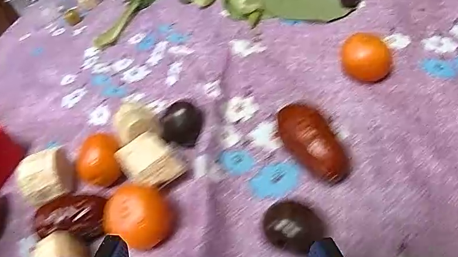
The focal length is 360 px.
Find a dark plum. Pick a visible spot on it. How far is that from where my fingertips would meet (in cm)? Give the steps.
Where the fingertips would meet: at (219, 247), depth ≈ 12.9 cm
Dark plum: at (287, 226), depth ≈ 15.0 cm
Forward = object depth − fingertip depth = 15.0 − 12.9 = 2.1 cm
Right of the fingertips ≈ 2.9 cm
Down from the fingertips ≈ -0.3 cm
Total distance = √(forward² + right² + down²) = √(2.1² + 2.9² + (-0.3)²) = 3.6 cm
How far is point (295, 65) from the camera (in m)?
0.249
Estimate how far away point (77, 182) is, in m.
0.231
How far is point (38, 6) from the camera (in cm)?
48.3
